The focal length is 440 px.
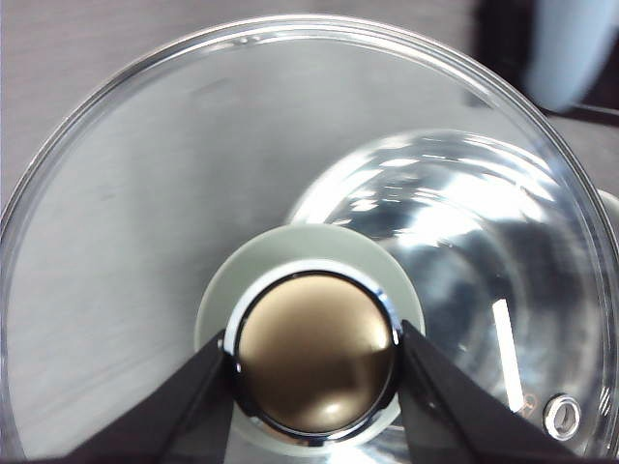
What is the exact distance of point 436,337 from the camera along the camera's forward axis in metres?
0.31

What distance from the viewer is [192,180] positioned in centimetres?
42.9

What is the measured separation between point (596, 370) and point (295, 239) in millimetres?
131

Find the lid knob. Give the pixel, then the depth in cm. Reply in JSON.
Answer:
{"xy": [314, 353], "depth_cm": 10.6}

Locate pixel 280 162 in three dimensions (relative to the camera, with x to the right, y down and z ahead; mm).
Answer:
(-41, -69, 442)

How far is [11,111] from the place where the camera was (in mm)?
428

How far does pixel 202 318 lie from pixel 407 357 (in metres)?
0.06

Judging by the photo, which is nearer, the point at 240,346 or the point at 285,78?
the point at 240,346

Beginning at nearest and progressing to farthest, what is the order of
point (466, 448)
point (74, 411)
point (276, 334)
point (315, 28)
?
1. point (466, 448)
2. point (276, 334)
3. point (315, 28)
4. point (74, 411)

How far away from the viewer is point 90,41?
17.80 inches

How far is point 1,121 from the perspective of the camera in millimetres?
425

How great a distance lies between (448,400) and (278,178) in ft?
1.22

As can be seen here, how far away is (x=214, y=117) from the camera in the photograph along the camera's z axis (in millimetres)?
445

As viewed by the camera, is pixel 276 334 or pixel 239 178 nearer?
pixel 276 334

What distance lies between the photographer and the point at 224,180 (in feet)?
1.42

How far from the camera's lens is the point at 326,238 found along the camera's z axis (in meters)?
0.14

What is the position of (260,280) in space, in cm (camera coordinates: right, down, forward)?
(-1.5, 1.2, 10.9)
